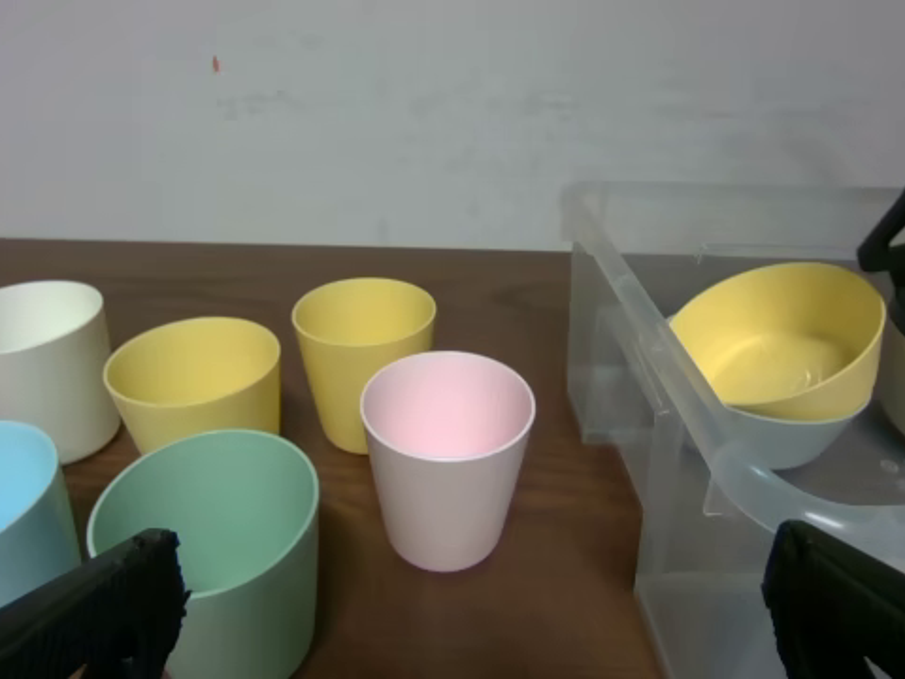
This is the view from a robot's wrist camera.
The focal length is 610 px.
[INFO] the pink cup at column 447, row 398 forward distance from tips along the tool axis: 18.9 cm.
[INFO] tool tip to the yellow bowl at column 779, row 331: 33.8 cm.
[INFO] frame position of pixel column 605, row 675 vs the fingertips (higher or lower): Lower.
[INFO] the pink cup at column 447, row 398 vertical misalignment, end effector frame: Down: 8.7 cm.
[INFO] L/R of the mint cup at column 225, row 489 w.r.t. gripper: Left.
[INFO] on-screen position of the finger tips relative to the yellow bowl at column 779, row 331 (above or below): Below.
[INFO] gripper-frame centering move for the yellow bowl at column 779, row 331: Right: 19.2 cm; down: 8.5 cm.
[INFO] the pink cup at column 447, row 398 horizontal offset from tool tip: Left: 0.7 cm.
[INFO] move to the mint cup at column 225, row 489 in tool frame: Left: 9.7 cm; down: 9.4 cm; forward: 12.9 cm.
